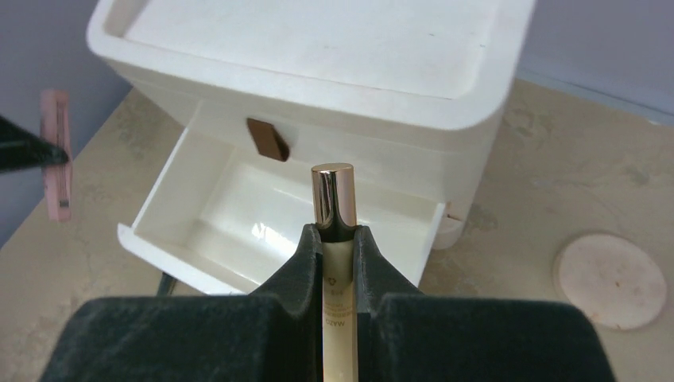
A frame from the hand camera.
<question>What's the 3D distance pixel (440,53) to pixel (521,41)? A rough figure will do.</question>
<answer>I get 4 cm.</answer>
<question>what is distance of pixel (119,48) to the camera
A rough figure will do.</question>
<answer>22 cm from the camera.</answer>
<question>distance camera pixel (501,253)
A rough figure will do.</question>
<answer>Maybe 36 cm.</answer>
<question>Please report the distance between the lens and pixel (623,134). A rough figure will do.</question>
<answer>About 37 cm from the camera.</answer>
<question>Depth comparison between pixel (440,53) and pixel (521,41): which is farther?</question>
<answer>The farther one is pixel (440,53).</answer>
